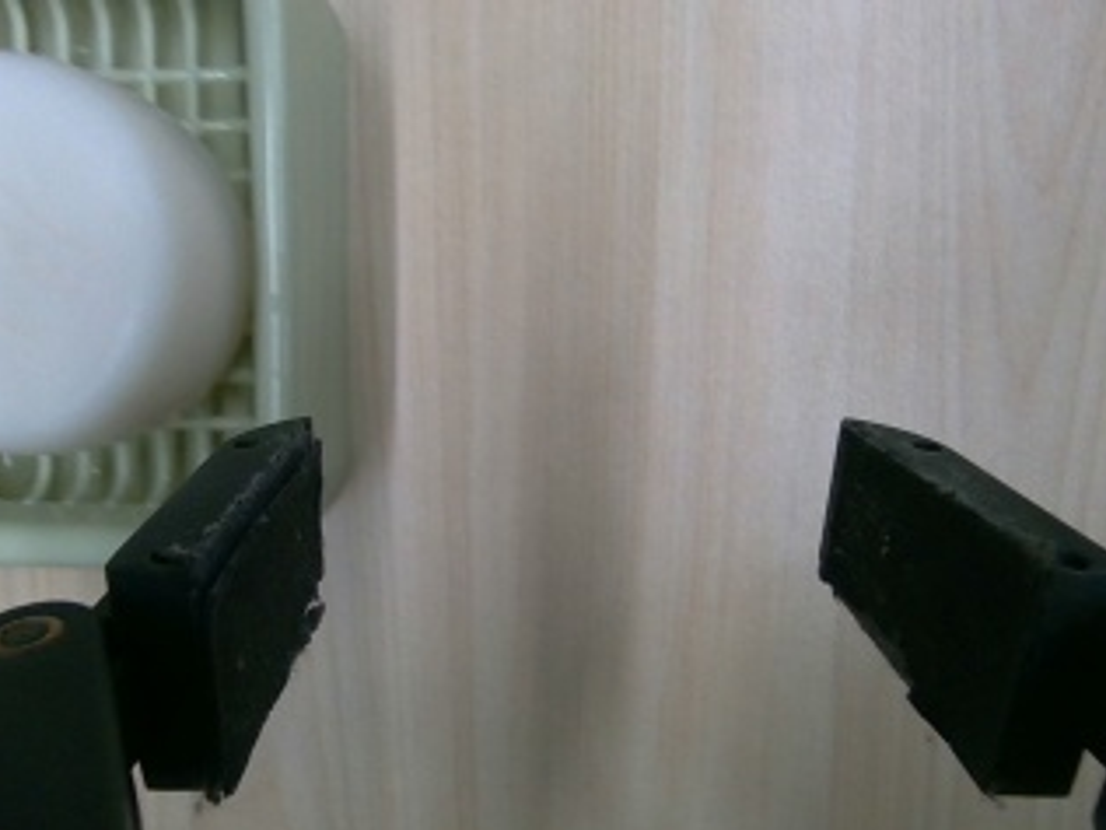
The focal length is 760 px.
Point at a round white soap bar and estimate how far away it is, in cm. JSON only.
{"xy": [26, 239], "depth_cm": 11.6}
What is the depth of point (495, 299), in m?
0.17
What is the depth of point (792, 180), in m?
0.16
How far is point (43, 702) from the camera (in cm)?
5.7
